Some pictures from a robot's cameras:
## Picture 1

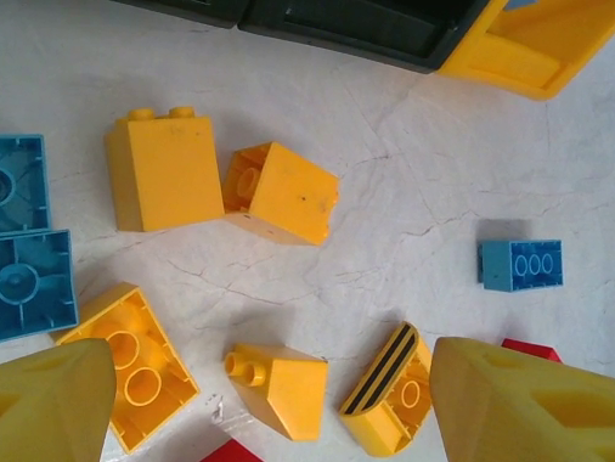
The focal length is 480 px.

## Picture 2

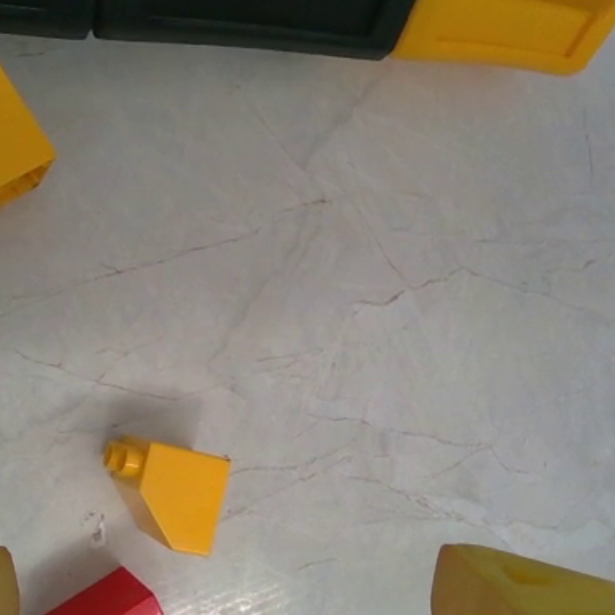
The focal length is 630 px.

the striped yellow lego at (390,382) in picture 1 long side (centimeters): 6.0
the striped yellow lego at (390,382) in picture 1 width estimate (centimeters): 3.8
